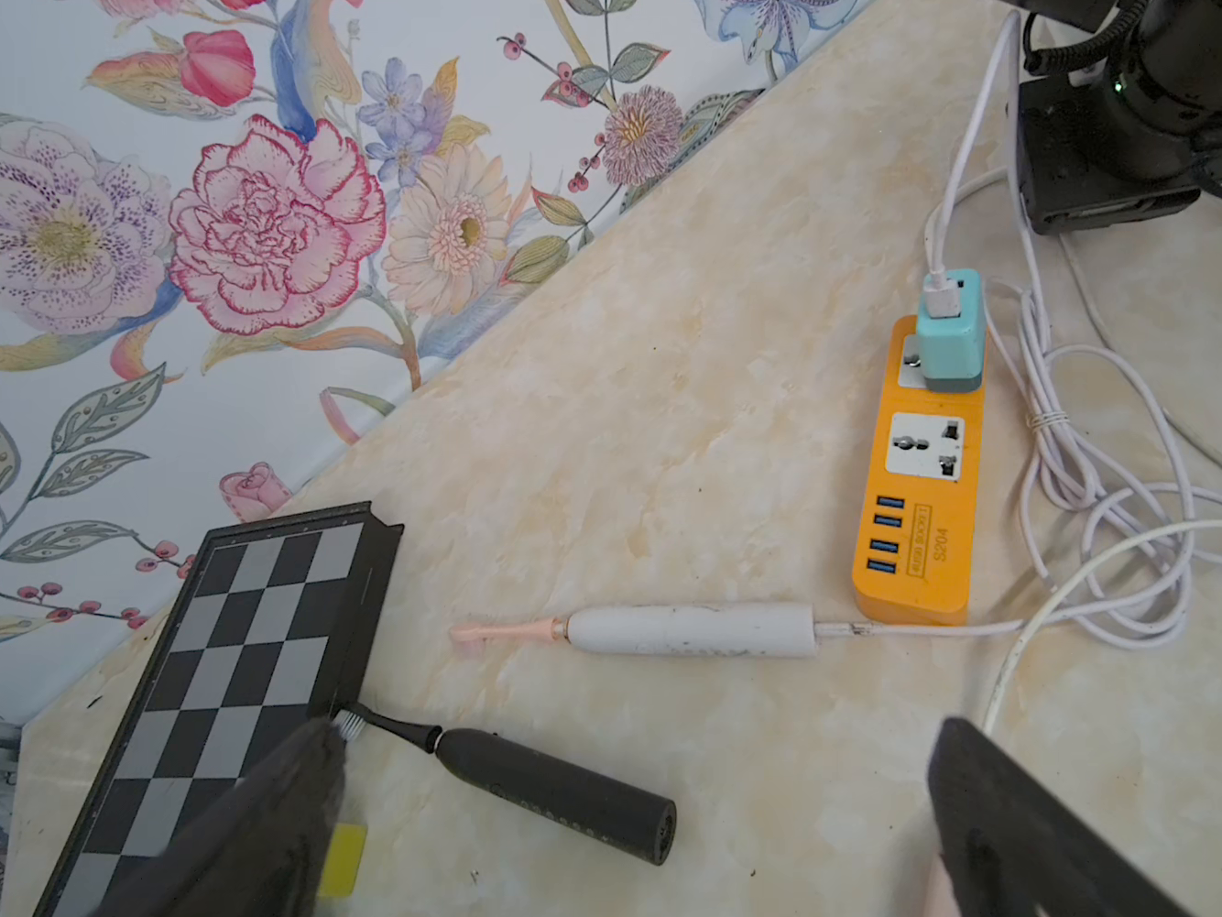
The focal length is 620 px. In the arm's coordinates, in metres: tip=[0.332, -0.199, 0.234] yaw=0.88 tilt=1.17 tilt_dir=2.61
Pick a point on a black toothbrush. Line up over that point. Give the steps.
Black toothbrush: pixel (594, 804)
Going straight down, the gripper lands at: (828, 865)
Gap right in the image ~ -0.099 m
Gap up in the image ~ 0.023 m
Image right, in the arm's axes = (cos(yaw), sin(yaw)) = (cos(0.88), sin(0.88)) = (0.637, 0.771)
Image up, in the arm's axes = (-sin(yaw), cos(yaw)) = (-0.771, 0.637)
Move = gap right * image right + gap up * image up = -0.099 * (0.637, 0.771) + 0.023 * (-0.771, 0.637) = (-0.081, -0.062) m
New position = tip + move = (0.332, -0.199) + (-0.081, -0.062) = (0.251, -0.261) m
Distance to move = sqrt((-0.081)**2 + (-0.062)**2) = 0.102 m
Lined up before moving (within 0.02 m)? 0.102 >= 0.02, so no
